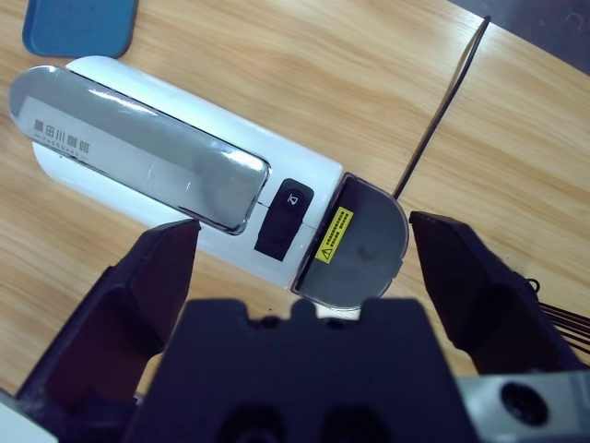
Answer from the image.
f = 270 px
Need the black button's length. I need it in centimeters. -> Roughly 4.7 cm.
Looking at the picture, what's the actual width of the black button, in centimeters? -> Roughly 2.1 cm.
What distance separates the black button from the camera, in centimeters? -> Roughly 16.2 cm.
